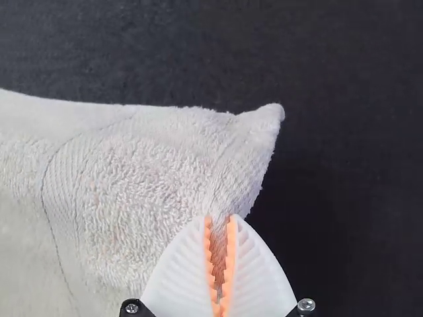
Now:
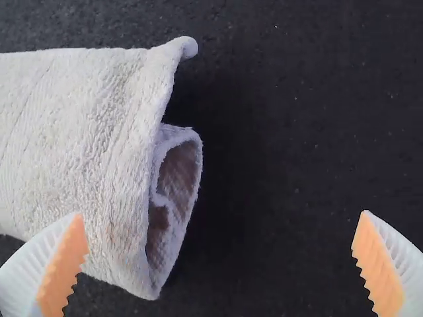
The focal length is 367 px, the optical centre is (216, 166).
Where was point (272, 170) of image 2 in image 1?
out of view
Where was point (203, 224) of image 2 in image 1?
out of view
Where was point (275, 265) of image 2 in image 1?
out of view
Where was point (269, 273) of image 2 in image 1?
out of view
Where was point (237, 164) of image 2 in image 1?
out of view
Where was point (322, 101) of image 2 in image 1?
out of view
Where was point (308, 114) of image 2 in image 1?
out of view
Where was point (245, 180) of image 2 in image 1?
out of view
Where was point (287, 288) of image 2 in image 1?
out of view
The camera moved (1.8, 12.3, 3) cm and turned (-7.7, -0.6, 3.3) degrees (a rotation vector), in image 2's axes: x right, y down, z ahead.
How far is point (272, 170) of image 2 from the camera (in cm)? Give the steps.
Match in image 1: out of view, so can't triangulate
Estimated depth ~ 15.7 cm
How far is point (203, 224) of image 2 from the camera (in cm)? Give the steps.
Match in image 1: out of view, so can't triangulate
Estimated depth ~ 16.0 cm
